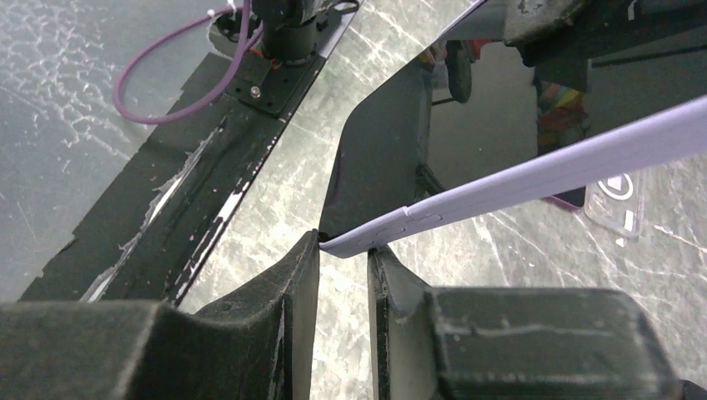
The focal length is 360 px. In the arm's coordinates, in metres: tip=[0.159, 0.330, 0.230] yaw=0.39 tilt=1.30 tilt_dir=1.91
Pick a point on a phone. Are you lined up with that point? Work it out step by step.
Phone: pixel (563, 122)
Spot straight below the gripper: (346, 243)
Error right in the image ≈ 0.029 m
Error up in the image ≈ -0.001 m
Image right, in the arm's axes = (cos(yaw), sin(yaw)) = (cos(0.39), sin(0.39)) = (0.925, 0.380)
Image up, in the arm's axes = (-sin(yaw), cos(yaw)) = (-0.380, 0.925)
Move = error right · image right + error up · image up = 0.029 · (0.925, 0.380) + (-0.001) · (-0.380, 0.925) = (0.027, 0.010) m
New position = tip + move = (0.159, 0.330) + (0.027, 0.010) = (0.186, 0.340) m
Distance to move = √(0.027² + 0.010²) = 0.029 m
Lined up (within 0.02 m)? 0.029 ≥ 0.02, so no
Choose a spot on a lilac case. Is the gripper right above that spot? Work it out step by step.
Lilac case: pixel (664, 137)
Spot straight below the gripper: (346, 243)
Error right in the image ≈ 0.036 m
Error up in the image ≈ -0.012 m (measured parallel to the ground, though from here the point appears above the landing spot)
Image right, in the arm's axes = (cos(yaw), sin(yaw)) = (cos(0.39), sin(0.39)) = (0.925, 0.380)
Image up, in the arm's axes = (-sin(yaw), cos(yaw)) = (-0.380, 0.925)
Move = error right · image right + error up · image up = 0.036 · (0.925, 0.380) + (-0.012) · (-0.380, 0.925) = (0.038, 0.003) m
New position = tip + move = (0.159, 0.330) + (0.038, 0.003) = (0.197, 0.333) m
Distance to move = √(0.038² + 0.003²) = 0.038 m
Lined up (within 0.02 m)? 0.038 ≥ 0.02, so no
